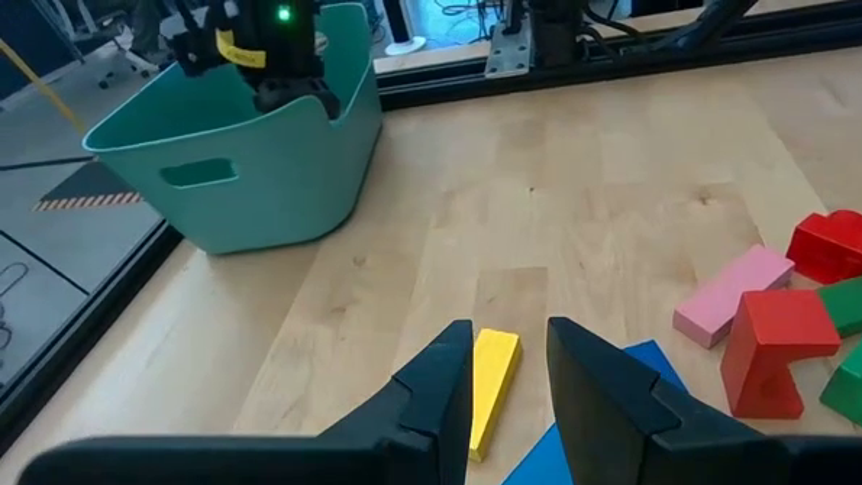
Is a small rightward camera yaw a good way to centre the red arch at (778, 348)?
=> Yes.
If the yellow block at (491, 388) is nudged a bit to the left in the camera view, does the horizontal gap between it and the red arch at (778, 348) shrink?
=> No.
